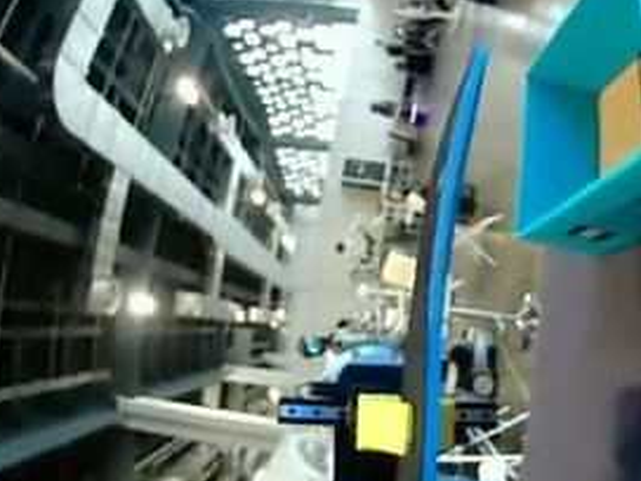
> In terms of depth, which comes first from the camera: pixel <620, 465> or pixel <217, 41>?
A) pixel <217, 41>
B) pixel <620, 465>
B) pixel <620, 465>
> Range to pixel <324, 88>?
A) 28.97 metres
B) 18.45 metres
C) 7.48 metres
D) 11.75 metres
C) 7.48 metres
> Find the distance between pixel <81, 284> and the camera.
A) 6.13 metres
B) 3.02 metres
A) 6.13 metres
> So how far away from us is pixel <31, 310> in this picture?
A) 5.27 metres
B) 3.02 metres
A) 5.27 metres
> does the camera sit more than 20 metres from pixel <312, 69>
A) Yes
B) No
B) No
